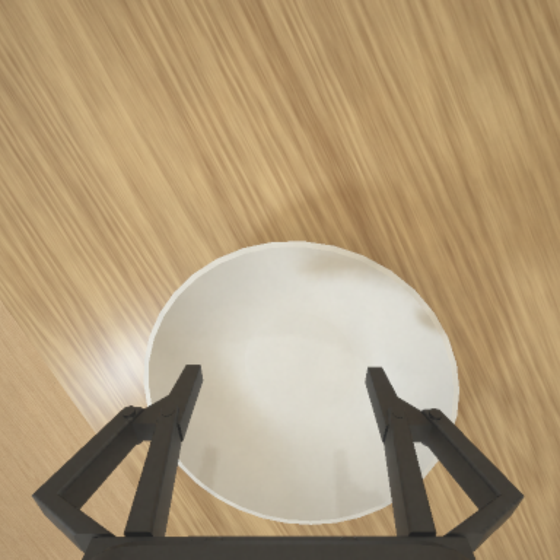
Q1. In the end effector frame, what up/down move lines me up with the bowl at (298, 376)?
A1. 57 millimetres down

Q2. How would the gripper need to translate, in its own coordinates, for its tips to touch the spot at (15, 66)?
A2. 174 millimetres left, 140 millimetres up, 131 millimetres forward

Q3. You're looking through the wrist camera. How would you move to aim straight at the spot at (474, 194)?
A3. 117 millimetres right, 68 millimetres up

Q4. How far is the spot at (474, 194) in front of your fingers, counting only the direction they point?
A4. 80 millimetres

Q5. what's the forward distance to the bowl from the fingertips along the gripper's pointing direction
A5. 54 millimetres

Q6. What side-to-side motion aligns the claw with the bowl?
A6. 8 millimetres right

